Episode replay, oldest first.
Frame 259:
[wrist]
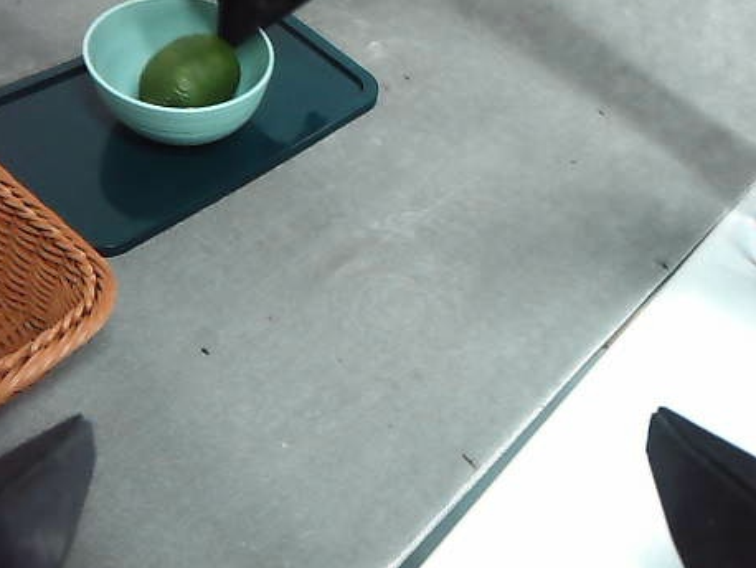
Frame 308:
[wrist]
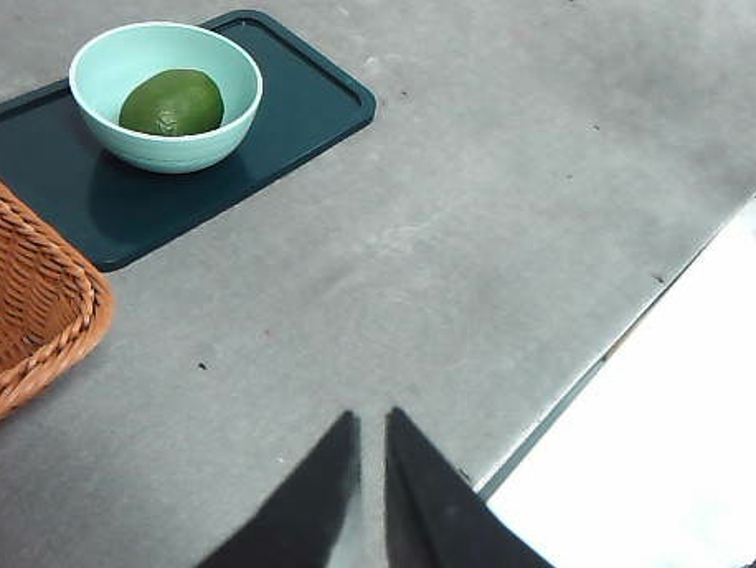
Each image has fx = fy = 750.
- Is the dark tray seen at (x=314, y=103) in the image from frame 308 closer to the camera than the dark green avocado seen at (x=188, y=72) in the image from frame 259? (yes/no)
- no
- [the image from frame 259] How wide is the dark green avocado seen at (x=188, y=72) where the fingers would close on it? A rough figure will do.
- 0.06 m
